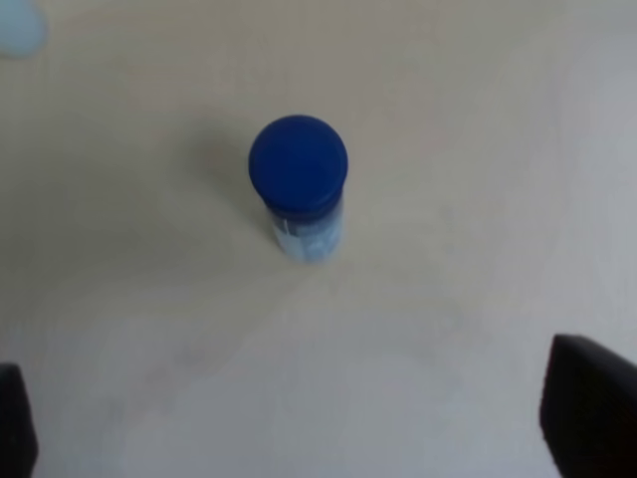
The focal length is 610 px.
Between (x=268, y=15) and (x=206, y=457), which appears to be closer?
(x=206, y=457)

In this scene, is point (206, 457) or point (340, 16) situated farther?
point (340, 16)

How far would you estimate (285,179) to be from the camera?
0.299m

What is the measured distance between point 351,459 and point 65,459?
20.8 centimetres

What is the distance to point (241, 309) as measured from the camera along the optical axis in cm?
46.5

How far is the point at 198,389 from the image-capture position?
45.5 cm

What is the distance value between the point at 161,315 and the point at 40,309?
91 mm

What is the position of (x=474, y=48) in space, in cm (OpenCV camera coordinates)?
(12.2, -16.6, 50.3)

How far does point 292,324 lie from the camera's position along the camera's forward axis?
463 mm

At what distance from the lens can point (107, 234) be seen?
18.70 inches

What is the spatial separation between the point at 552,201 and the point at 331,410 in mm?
234

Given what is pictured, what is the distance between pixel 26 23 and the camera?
1.575ft

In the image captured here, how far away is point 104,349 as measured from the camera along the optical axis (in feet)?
1.509

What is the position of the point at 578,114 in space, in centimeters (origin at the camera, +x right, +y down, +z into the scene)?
(20.3, -11.0, 49.2)

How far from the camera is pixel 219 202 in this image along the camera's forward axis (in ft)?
1.573

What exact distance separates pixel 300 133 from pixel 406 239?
0.195m

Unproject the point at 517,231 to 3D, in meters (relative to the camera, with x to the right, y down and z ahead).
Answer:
(0.149, -0.016, 0.475)

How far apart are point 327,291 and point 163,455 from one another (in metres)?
0.169

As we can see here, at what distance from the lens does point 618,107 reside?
0.493 metres

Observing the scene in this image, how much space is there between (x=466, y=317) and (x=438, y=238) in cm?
6.4
